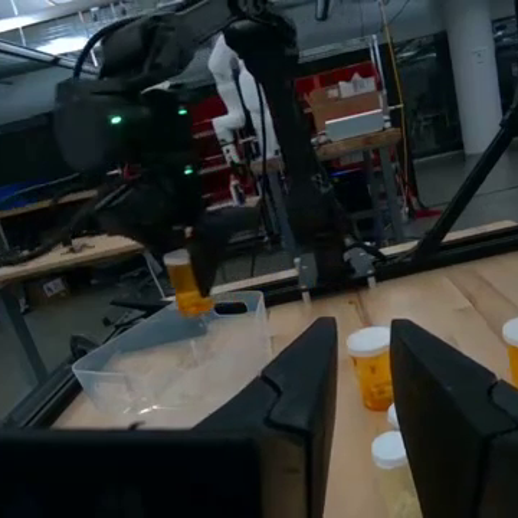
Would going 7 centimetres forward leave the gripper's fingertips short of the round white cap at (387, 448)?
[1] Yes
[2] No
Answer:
1
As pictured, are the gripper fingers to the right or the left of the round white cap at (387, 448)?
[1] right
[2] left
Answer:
2
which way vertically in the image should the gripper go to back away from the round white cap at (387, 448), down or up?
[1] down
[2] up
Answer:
2
